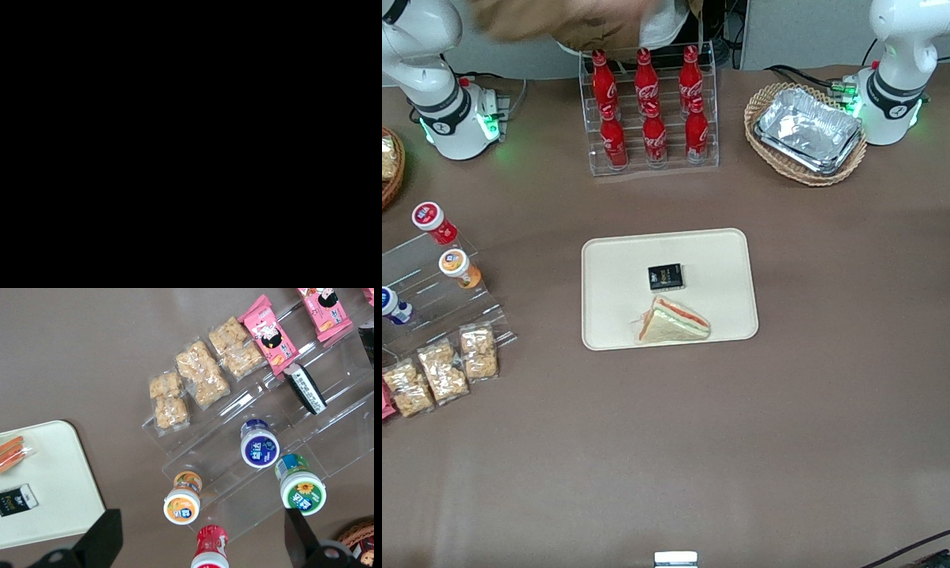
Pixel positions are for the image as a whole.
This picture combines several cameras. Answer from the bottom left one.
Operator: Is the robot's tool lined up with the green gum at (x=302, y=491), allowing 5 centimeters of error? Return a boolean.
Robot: False
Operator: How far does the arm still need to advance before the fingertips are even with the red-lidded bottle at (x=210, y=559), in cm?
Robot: About 20 centimeters.
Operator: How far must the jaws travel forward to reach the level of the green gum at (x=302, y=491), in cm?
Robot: About 18 centimeters.
